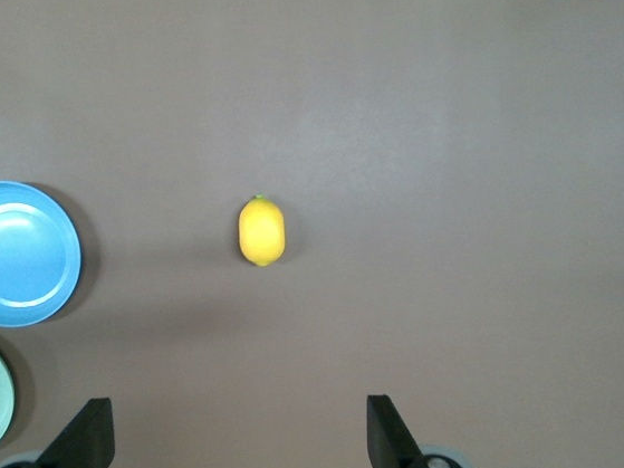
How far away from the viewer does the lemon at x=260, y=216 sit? about 54.1 cm
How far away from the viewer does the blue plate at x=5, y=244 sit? about 59.8 cm
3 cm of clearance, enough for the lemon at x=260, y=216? no
